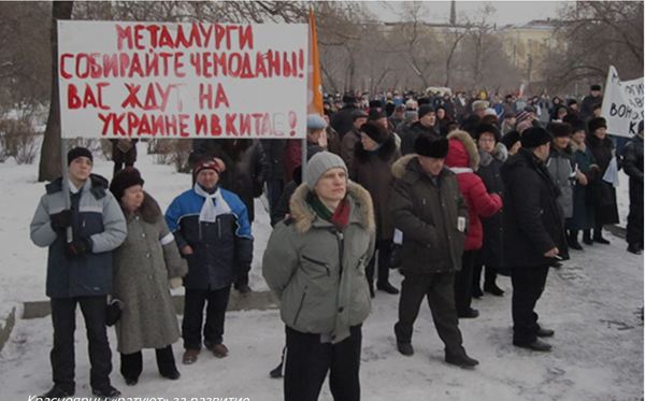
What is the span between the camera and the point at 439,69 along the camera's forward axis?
7612 centimetres

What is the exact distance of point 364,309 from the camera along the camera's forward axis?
3809mm

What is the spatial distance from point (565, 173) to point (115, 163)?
6.80 metres

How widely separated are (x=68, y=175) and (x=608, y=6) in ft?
89.3

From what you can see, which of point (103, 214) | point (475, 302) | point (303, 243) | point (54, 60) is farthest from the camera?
point (54, 60)

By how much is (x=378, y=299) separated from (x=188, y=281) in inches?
93.3

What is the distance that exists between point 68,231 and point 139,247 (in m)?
0.51

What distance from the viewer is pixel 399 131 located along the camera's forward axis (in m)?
10.2

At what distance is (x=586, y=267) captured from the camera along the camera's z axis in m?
8.13

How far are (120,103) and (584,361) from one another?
4.04 meters

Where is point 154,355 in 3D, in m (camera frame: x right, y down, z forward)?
(-1.35, 1.24, 5.50)

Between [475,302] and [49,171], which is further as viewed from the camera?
[49,171]

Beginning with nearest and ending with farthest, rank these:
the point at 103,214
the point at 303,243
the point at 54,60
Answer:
the point at 303,243, the point at 103,214, the point at 54,60

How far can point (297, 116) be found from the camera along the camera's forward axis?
4.84 meters

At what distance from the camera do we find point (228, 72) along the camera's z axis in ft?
15.8

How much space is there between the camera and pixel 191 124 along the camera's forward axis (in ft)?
15.7

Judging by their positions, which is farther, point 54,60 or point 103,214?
point 54,60

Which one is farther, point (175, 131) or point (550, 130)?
point (550, 130)

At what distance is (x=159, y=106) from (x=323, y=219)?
1.70 m

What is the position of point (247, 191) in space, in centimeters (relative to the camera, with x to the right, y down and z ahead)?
(-74, -9, 681)

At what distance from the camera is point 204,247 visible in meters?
5.16

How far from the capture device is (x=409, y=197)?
5.23 metres

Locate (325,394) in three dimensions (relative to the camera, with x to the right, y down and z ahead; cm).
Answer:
(2, 137, 487)
